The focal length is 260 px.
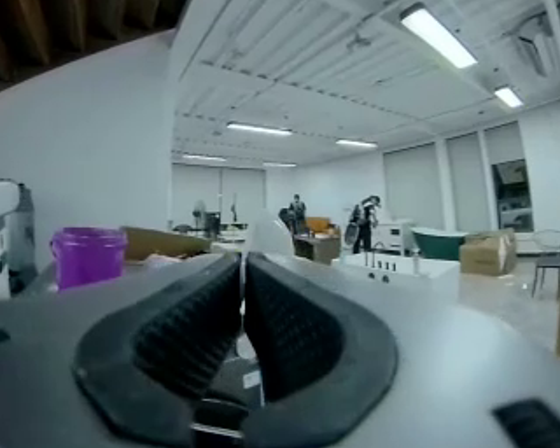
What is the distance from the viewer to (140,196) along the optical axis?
186.2 cm

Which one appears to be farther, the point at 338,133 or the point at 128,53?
the point at 338,133

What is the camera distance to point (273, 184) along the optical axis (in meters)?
6.20

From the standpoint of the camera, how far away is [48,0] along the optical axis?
0.71 meters

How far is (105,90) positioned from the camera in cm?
146.6

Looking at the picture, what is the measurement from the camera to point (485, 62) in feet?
7.59

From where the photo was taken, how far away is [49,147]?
1.34m

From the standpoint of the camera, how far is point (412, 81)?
2.91m

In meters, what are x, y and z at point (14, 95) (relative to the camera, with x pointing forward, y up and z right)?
(1.082, 0.679, -1.745)

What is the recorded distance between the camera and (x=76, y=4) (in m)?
0.79

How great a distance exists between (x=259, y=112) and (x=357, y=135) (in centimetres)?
224.9

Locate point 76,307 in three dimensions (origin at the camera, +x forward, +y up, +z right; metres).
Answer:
(0.065, -0.028, -0.055)

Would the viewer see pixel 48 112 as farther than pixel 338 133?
No

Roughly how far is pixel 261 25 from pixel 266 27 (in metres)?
0.06

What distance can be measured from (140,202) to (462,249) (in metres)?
4.75

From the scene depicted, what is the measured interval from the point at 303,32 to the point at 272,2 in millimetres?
505

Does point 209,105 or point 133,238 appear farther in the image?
point 209,105

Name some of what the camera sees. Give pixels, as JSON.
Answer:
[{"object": "small white plastic scoop", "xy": [263, 237]}]
